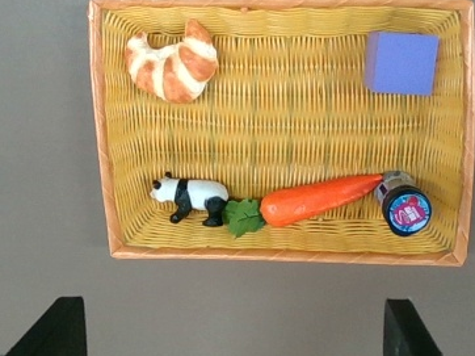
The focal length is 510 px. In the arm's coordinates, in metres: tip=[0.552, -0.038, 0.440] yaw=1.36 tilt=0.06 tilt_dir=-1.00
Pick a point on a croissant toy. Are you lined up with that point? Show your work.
Croissant toy: pixel (176, 71)
Spot straight below the gripper: (275, 140)
Gap right in the picture ≈ -0.103 m
Gap up in the picture ≈ 0.082 m
Picture right, in the arm's axes = (cos(yaw), sin(yaw)) = (cos(1.36), sin(1.36)) = (0.209, 0.978)
Picture up, in the arm's axes = (-sin(yaw), cos(yaw)) = (-0.978, 0.209)
Move = gap right × picture right + gap up × picture up = -0.103 × (0.209, 0.978) + 0.082 × (-0.978, 0.209) = (-0.102, -0.084) m
New position = tip + move = (0.552, -0.038) + (-0.102, -0.084) = (0.450, -0.122) m
Length of the move = √((-0.102)² + (-0.084)²) = 0.132 m
Lined up (within 0.02 m)? 0.132 ≥ 0.02, so no
